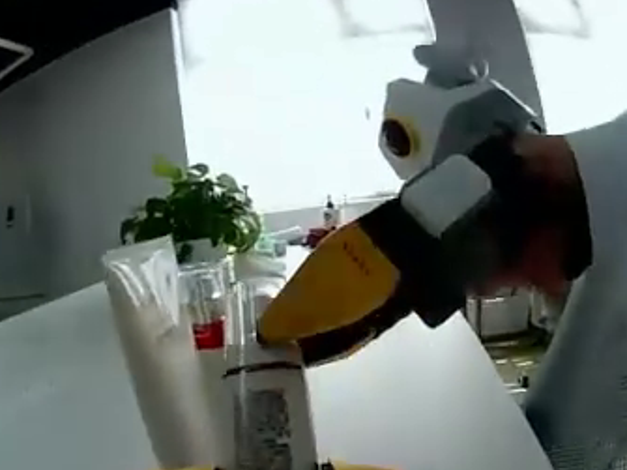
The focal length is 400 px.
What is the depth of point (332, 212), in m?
1.664
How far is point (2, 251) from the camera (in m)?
3.035
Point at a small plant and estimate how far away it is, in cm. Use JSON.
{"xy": [204, 205], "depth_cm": 102.0}
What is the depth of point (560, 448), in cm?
21.5
